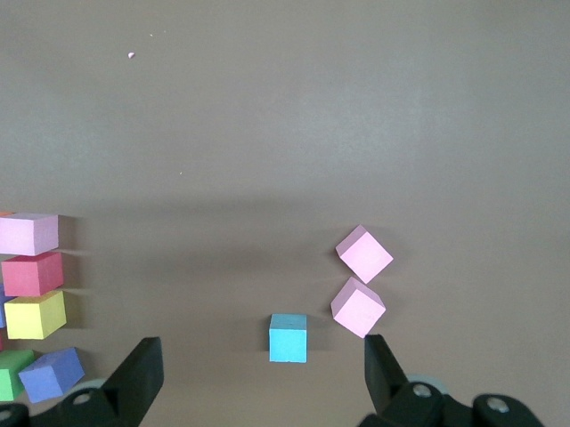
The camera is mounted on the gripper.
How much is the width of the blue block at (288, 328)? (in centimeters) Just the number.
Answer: 6
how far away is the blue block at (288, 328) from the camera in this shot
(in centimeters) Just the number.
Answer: 56
